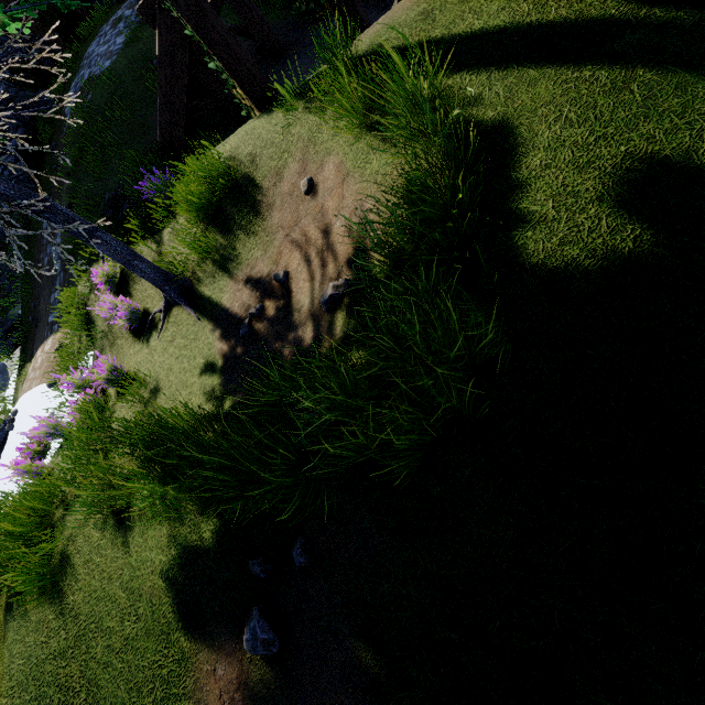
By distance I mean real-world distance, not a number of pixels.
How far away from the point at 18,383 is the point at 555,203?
56.1 ft

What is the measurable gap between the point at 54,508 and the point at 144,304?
3763 mm

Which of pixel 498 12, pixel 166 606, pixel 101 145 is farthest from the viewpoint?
pixel 101 145

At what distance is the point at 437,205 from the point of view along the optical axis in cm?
277

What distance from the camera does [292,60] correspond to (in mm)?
8172

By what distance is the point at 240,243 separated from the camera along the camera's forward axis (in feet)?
17.6

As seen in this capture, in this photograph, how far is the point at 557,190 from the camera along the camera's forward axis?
2434 millimetres

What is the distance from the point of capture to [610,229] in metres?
2.23

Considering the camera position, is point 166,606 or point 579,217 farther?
point 166,606

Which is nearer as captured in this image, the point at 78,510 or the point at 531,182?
the point at 531,182

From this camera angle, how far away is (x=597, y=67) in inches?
99.0

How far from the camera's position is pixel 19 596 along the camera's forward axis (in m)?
4.20

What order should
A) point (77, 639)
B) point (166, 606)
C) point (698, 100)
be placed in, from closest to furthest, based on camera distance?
point (698, 100)
point (166, 606)
point (77, 639)

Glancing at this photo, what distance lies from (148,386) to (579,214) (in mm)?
6081

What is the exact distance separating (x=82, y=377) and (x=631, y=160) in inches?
337

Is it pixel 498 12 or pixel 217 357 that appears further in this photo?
pixel 217 357

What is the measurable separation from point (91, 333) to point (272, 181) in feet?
18.7

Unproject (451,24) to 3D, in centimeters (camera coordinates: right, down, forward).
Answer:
(95, -315, 338)

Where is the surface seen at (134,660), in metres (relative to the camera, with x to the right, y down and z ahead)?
(-2.10, 2.98, 3.41)

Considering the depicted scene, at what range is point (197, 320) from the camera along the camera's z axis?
18.4 feet

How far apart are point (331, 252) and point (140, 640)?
4371mm

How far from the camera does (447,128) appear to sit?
2904mm

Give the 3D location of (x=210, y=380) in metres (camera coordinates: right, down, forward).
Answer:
(-1.87, 0.37, 4.66)
